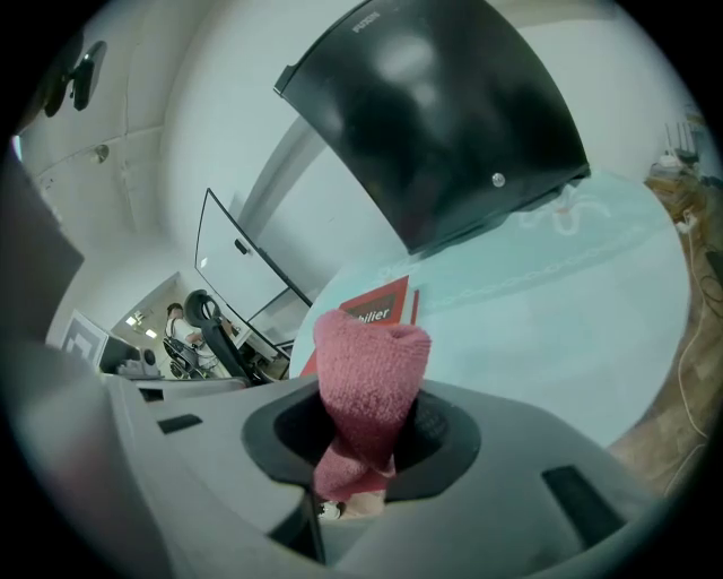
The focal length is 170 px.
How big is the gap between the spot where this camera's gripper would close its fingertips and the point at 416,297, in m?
0.190

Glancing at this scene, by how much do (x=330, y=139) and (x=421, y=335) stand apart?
0.349 meters

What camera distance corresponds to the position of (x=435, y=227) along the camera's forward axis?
29.1 centimetres

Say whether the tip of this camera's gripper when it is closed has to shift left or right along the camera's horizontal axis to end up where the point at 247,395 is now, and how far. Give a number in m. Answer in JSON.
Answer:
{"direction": "left", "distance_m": 0.040}

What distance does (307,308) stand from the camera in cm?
164.3

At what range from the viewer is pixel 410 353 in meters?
0.061

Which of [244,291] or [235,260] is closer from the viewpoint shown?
[235,260]

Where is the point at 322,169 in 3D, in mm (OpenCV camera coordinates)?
(-227, -665, 832)

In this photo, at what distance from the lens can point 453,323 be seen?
0.597ft

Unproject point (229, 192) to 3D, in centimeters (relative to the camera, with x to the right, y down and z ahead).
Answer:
(-93.8, -66.8, 93.0)

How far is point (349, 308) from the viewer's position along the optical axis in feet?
1.032

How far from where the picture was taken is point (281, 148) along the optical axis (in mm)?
719

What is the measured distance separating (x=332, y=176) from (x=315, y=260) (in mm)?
610

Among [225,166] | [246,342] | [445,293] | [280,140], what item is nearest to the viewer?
[445,293]

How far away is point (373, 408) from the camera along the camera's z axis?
0.191 feet

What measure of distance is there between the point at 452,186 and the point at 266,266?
1103 millimetres

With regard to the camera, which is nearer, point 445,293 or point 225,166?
point 445,293

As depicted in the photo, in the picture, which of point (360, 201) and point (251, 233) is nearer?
point (360, 201)

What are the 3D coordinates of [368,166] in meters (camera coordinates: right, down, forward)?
(0.010, -0.212, 0.263)

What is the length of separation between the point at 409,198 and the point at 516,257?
194 millimetres

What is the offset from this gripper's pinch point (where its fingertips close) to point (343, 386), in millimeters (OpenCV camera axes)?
(0, -15, -46)

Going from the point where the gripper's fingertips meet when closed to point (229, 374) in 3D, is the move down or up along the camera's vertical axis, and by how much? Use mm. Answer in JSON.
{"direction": "down", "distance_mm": 290}

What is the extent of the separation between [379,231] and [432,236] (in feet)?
2.297

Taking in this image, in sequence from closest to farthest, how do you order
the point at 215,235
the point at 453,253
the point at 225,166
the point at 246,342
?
the point at 453,253 < the point at 225,166 < the point at 215,235 < the point at 246,342

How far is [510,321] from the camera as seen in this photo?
0.438ft

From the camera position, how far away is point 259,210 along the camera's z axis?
43.83 inches

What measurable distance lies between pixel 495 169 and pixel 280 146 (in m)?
0.990
